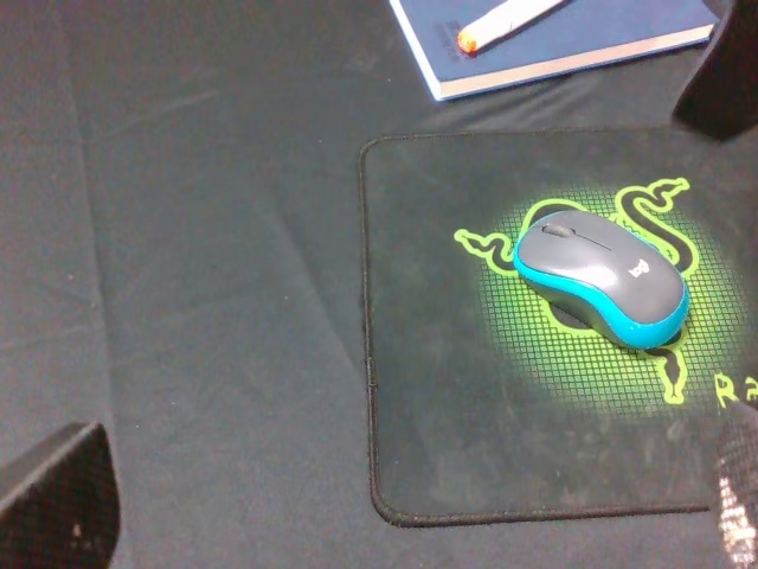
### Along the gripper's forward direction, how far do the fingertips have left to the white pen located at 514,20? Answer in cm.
42 centimetres.

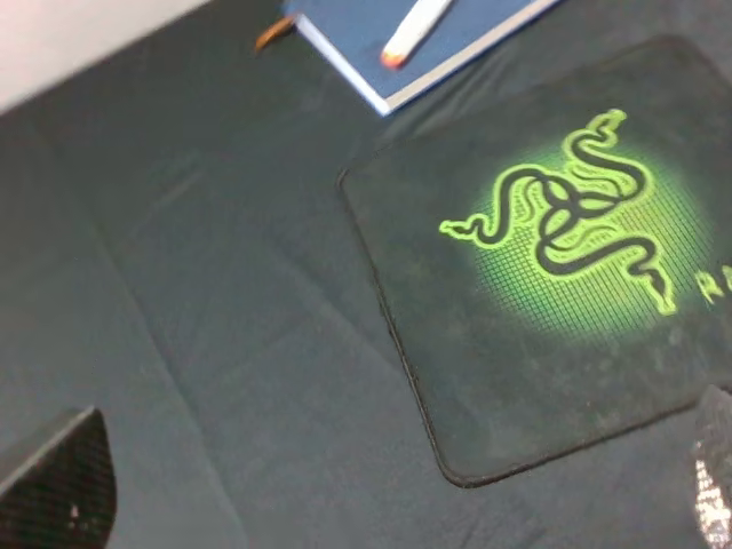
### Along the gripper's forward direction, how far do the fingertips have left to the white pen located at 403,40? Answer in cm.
45 centimetres.

